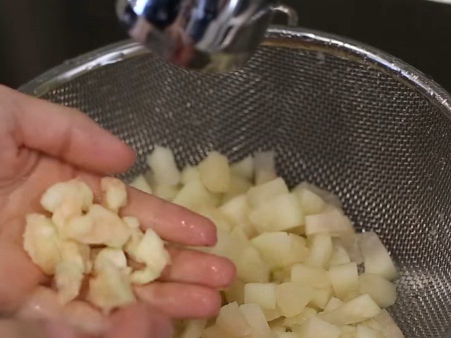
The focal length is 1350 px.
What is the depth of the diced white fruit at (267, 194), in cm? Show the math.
Edge pixels: (247, 200), (285, 183)
Actual size: about 2.3 cm
Size in the image = sqrt((285 - 247)^2 + (200 - 183)^2) = 42 px
Depth = focal length * actual size / size in the image = 1350 * 2.3 / 42 = 73.9 cm
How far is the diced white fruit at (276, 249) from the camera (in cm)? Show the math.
Edge pixels: (251, 244), (306, 244)
Actual size: about 3.0 cm
Size in the image = 306 - 251 = 55 px
Depth = focal length * actual size / size in the image = 1350 * 3.0 / 55 = 73.6 cm
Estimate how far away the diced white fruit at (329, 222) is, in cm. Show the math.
Edge pixels: (304, 229), (351, 223)
Actual size: about 2.6 cm
Size in the image = sqrt((351 - 304)^2 + (229 - 223)^2) = 47 px
Depth = focal length * actual size / size in the image = 1350 * 2.6 / 47 = 74.7 cm
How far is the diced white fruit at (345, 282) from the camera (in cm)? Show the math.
Edge pixels: (343, 264), (343, 301)
Actual size: about 2.0 cm
Size in the image = 301 - 264 = 37 px
Depth = focal length * actual size / size in the image = 1350 * 2.0 / 37 = 73.0 cm
